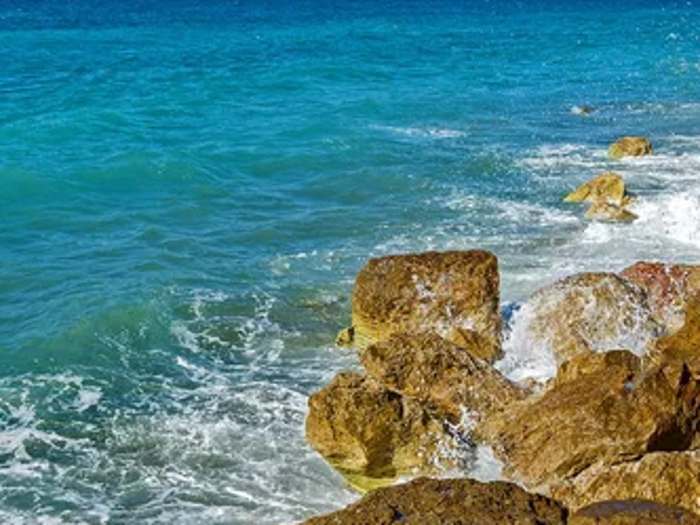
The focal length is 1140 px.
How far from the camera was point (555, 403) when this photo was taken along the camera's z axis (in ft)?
38.0

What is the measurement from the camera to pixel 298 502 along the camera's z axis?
458 inches

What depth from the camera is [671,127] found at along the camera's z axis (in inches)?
1439

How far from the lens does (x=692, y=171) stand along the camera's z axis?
27728 mm

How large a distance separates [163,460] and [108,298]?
615cm

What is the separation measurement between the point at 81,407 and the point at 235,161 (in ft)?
55.7

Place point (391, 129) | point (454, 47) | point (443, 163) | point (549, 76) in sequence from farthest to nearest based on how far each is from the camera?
point (454, 47), point (549, 76), point (391, 129), point (443, 163)

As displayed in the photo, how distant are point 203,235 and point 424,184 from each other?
6841 mm

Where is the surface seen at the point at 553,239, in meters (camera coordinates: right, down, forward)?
(3.83, -0.44, 21.70)

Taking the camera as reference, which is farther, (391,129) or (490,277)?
(391,129)

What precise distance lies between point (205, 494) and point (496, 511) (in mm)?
4642

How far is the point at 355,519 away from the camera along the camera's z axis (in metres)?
8.03

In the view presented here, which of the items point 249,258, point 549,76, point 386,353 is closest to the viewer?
point 386,353

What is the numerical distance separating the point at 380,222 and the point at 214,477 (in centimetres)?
1221

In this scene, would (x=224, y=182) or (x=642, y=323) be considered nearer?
(x=642, y=323)

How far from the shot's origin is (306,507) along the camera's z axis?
1157 cm

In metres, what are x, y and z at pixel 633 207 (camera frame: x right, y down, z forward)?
(5.72, -1.11, 23.26)

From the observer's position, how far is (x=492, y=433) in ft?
40.3

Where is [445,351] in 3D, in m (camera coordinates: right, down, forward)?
(1.11, 1.03, 13.41)

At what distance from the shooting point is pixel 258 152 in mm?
31914

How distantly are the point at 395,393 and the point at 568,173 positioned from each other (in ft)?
57.1

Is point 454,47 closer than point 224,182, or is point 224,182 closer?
point 224,182

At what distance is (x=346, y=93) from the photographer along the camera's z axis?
46075mm
